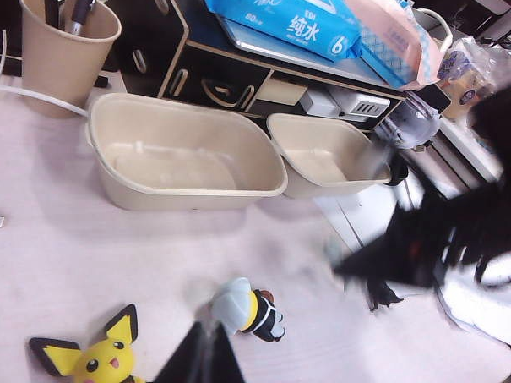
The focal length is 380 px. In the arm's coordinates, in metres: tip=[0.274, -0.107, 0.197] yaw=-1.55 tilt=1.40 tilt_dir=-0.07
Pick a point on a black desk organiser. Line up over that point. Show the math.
Black desk organiser: at (216, 71)
Where the gripper would land: below the image
Offset right in the image: about 0.008 m
Offset up in the image: about 0.301 m
Image right, in the arm's axes = (cos(yaw), sin(yaw)) = (cos(-1.55), sin(-1.55)) = (0.021, -1.000)
Image up, in the arm's axes = (-sin(yaw), cos(yaw)) = (1.000, 0.021)
Move = offset right * image right + offset up * image up = 0.008 * (0.021, -1.000) + 0.301 * (1.000, 0.021) = (0.301, -0.002) m
New position = tip + move = (0.274, -0.107) + (0.301, -0.002) = (0.575, -0.109) m
Length of the move = sqrt(0.301^2 + (-0.002)^2) = 0.301 m
Lined up before moving (within 0.02 m)? 0.301 >= 0.02, so no
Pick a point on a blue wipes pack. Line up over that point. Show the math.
Blue wipes pack: at (287, 15)
Where the gripper would land: below the image
Offset right in the image: about 0.053 m
Offset up in the image: about 0.353 m
Image right, in the arm's axes = (cos(yaw), sin(yaw)) = (cos(-1.55), sin(-1.55)) = (0.021, -1.000)
Image up, in the arm's axes = (-sin(yaw), cos(yaw)) = (1.000, 0.021)
Move = offset right * image right + offset up * image up = 0.053 * (0.021, -1.000) + 0.353 * (1.000, 0.021) = (0.354, -0.046) m
New position = tip + move = (0.274, -0.107) + (0.354, -0.046) = (0.628, -0.153) m
Length of the move = sqrt(0.354^2 + (-0.046)^2) = 0.357 m
Lined up before moving (within 0.02 m)? 0.357 >= 0.02, so no
